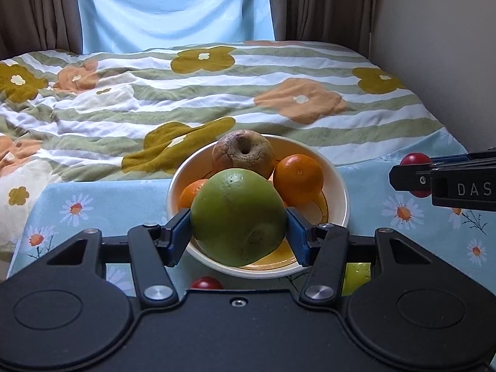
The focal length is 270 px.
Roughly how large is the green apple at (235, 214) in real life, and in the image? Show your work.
Real size ≈ 4.8 cm
Edges: (213, 175), (260, 258)
Size in the image = √((260 - 213)² + (258 - 175)²) = 95 px
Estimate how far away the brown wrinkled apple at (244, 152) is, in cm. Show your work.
Real size ≈ 7.0 cm
Edges: (212, 148), (274, 156)
Size in the image = √((274 - 212)² + (156 - 148)²) = 63 px
Depth = focal length · real size / size in the image = 270 · 7.0 / 63 = 30.0 cm
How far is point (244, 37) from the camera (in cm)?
150.3
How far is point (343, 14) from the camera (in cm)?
127.7
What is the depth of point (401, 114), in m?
0.73
